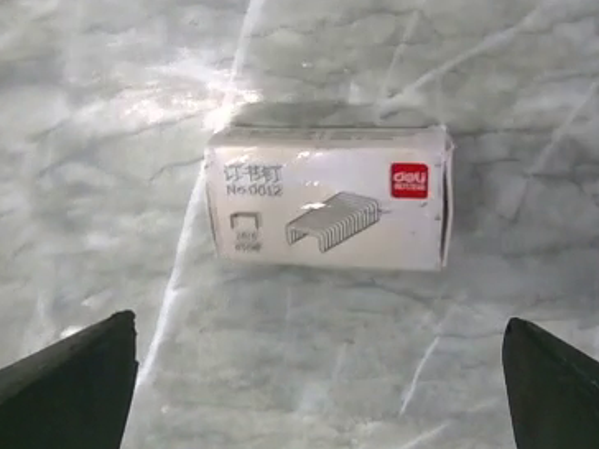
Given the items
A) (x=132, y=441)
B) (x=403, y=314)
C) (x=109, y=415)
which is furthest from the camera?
(x=132, y=441)

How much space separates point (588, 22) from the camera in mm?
134

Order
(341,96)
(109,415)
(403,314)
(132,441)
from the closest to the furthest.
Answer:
(109,415) → (341,96) → (403,314) → (132,441)

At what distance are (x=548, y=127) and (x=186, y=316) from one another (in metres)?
0.114

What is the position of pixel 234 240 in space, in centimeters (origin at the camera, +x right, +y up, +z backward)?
(-1.6, -0.4, -15.9)

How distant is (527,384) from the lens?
0.126m

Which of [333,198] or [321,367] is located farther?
[321,367]

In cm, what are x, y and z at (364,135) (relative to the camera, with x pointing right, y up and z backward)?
(1.5, 2.0, -14.7)

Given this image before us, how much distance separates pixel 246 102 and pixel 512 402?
0.306 ft

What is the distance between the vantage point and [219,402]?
0.680ft

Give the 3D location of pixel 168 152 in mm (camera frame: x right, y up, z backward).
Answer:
(-34, 19, -171)

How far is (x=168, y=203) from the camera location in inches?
7.01

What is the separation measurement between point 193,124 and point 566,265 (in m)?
0.100

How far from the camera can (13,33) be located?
0.167m

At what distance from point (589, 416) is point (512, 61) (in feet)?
0.264

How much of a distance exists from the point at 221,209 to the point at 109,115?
41mm

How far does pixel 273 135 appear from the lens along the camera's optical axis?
150 millimetres

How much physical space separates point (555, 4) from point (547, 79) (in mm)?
16

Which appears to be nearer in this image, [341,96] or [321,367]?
[341,96]

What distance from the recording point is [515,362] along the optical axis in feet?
0.443

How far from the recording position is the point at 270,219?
0.506ft

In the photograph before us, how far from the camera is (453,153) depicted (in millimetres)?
153

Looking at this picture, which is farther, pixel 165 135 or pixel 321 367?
pixel 321 367
